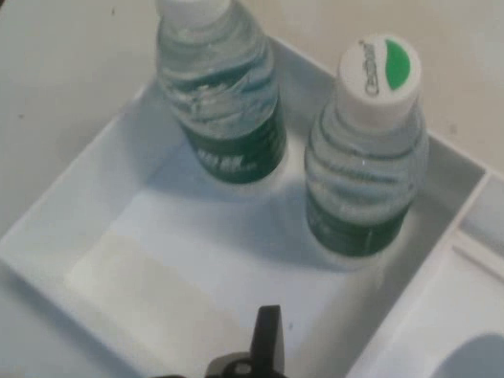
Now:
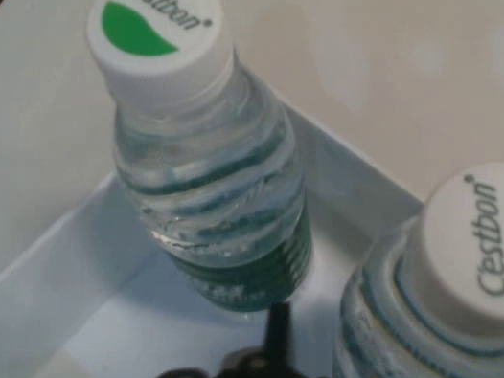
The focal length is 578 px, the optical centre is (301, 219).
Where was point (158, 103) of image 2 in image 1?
[188, 23]
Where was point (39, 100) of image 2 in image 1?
[62, 46]
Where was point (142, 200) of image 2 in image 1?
[175, 93]
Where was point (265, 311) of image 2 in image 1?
[257, 184]
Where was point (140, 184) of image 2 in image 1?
[174, 81]
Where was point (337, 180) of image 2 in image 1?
[301, 86]
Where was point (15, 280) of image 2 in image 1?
[83, 167]
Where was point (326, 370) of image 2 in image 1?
[303, 225]
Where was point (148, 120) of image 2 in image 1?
[181, 35]
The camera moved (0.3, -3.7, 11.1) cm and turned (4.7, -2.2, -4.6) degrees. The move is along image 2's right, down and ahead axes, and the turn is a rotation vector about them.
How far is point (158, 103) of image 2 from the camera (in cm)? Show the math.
Match in image 1: (188, 23)
Lens distortion: small
Without the rotation = (188, 23) rotated by (-4.7, 2.2, 4.6) degrees = (227, 68)
Disparity in x = 227 - 158 = 69 px
Pixels from centre = 227 - 301 = -74 px
Depth = (focal length * move right - pixels from centre * move ahead) / disparity = (578 * 0.3 - (-74) * 11.1) / 69 = (173.4 - (-821.4)) / 69 = 994.8 / 69 = 14.4 cm
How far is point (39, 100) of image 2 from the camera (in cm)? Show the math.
Match in image 1: (62, 46)
Lens distortion: small
Without the rotation = (62, 46) rotated by (-4.7, 2.2, 4.6) degrees = (105, 82)
Disparity in x = 105 - 39 = 66 px
Pixels from centre = 105 - 301 = -196 px
Depth = (focal length * move right - pixels from centre * move ahead) / disparity = (578 * 0.3 - (-196) * 11.1) / 66 = (173.4 - (-2175.6)) / 66 = 2349 / 66 = 35.6 cm
